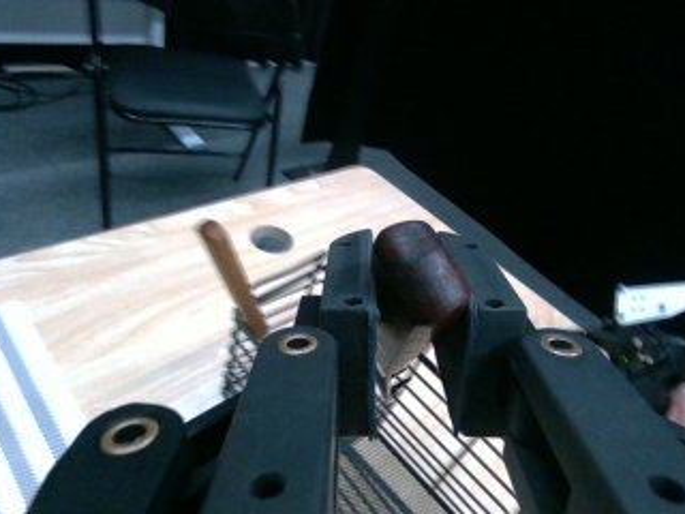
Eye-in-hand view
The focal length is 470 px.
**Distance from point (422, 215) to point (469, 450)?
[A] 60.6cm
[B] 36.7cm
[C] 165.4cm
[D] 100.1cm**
B

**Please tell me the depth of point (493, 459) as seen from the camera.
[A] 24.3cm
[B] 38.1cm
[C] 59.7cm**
B

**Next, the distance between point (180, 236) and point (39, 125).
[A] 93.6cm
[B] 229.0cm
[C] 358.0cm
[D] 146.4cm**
D

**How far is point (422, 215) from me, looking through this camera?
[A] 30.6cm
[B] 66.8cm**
B

